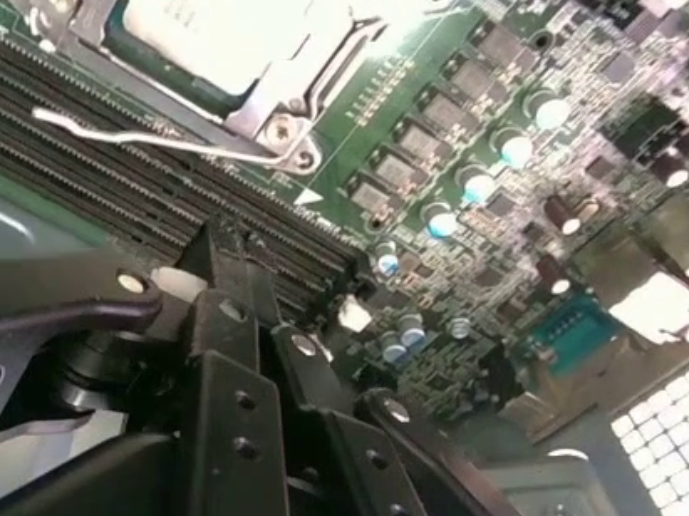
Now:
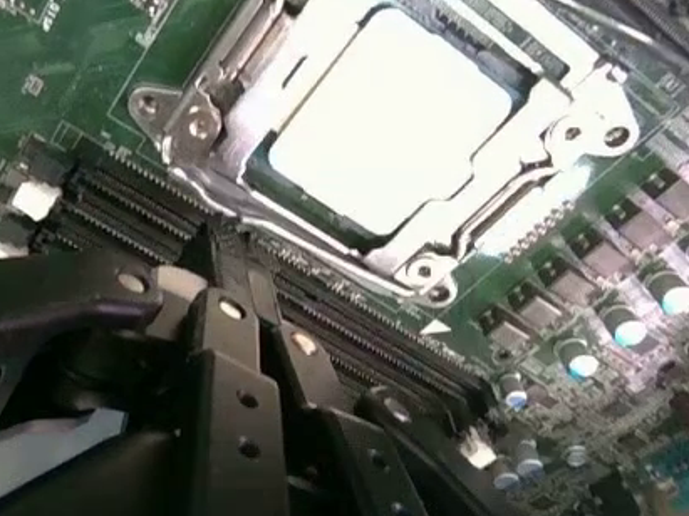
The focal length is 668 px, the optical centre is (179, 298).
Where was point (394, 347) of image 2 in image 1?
[275, 220]
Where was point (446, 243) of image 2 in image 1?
[299, 105]
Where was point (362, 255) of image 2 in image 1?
[223, 119]
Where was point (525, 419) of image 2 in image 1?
[407, 291]
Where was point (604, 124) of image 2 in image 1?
out of view
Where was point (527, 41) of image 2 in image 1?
out of view
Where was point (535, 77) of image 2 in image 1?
out of view
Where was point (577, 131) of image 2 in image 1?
out of view
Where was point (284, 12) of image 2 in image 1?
out of view
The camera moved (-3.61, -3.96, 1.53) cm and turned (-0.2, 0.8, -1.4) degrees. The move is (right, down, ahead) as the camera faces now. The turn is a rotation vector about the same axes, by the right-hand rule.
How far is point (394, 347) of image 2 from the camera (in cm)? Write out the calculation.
Same point in image 1: (275, 220)
Lens distortion: small
Without the rotation = (275, 220) rotated by (0.2, -0.8, 1.4) degrees = (267, 220)
Parallax in x = 267 - 394 = -127 px
Pixels from centre = 267 - 179 = 88 px
Depth = (focal length * move right - pixels from centre * move ahead) / parallax = (668 * (-3.61) - 88 * 1.53) / (-127) = (-2411.48 - 134.64) / (-127) = -2546.12 / (-127) = 20.0 cm
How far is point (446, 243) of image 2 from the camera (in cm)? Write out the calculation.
Same point in image 1: (299, 105)
Lens distortion: small
Without the rotation = (299, 105) rotated by (0.2, -0.8, 1.4) degrees = (294, 106)
Parallax in x = 294 - 446 = -152 px
Pixels from centre = 294 - 179 = 115 px
Depth = (focal length * move right - pixels from centre * move ahead) / parallax = (668 * (-3.61) - 115 * 1.53) / (-152) = (-2411.48 - 175.95) / (-152) = -2587.43 / (-152) = 17.0 cm
